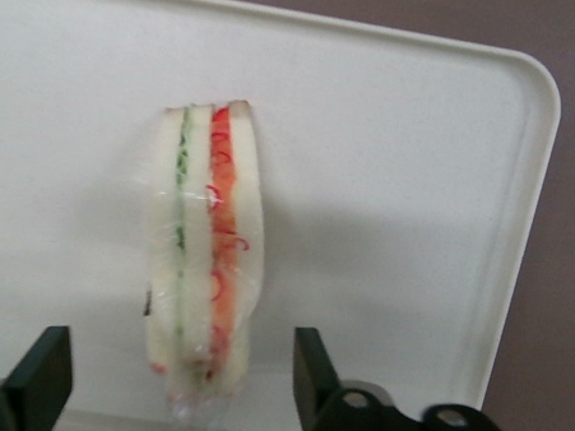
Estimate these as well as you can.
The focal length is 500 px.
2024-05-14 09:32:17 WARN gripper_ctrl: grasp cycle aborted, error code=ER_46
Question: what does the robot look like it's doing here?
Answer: picking up a wrapped sandwich

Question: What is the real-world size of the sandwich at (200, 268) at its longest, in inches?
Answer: 6.2

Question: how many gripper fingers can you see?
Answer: two

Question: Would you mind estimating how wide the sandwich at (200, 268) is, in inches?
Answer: 2.1

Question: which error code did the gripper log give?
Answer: The gripper log gave error code ER_46.

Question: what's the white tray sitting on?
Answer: The white tray is on a brownish surface.

